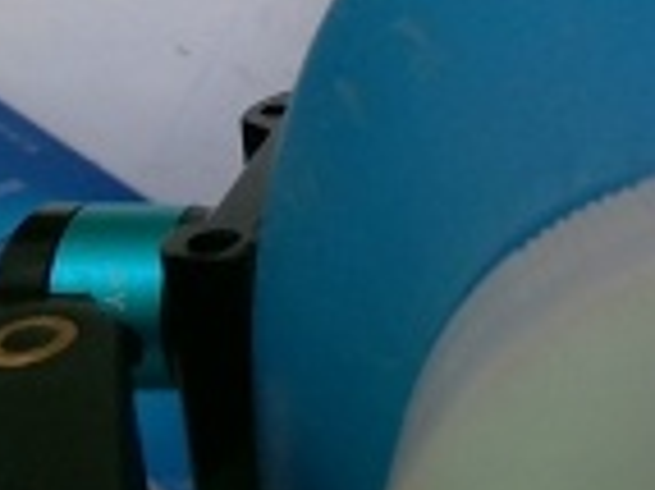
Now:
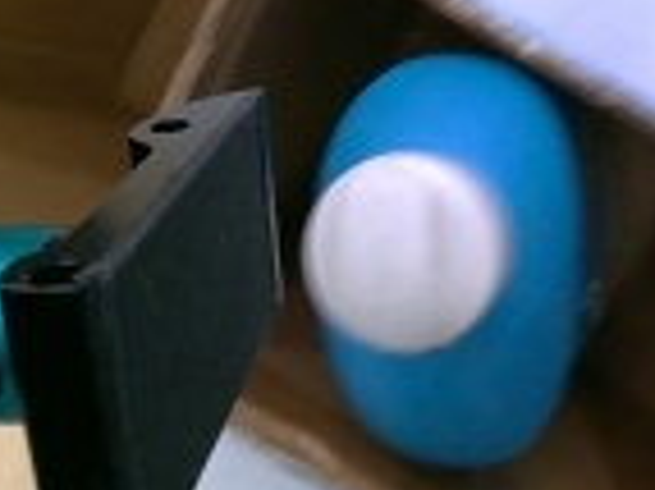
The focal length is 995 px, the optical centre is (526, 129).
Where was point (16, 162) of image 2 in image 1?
out of view
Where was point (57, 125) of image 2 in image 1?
out of view
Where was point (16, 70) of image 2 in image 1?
out of view
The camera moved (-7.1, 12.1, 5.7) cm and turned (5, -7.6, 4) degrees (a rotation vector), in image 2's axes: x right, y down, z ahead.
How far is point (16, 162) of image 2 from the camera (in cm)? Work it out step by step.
Same point in image 1: out of view, so can't triangulate
Estimated depth ~ 26.2 cm
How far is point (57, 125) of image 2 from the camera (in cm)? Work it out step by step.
Same point in image 1: out of view, so can't triangulate
Estimated depth ~ 30.6 cm
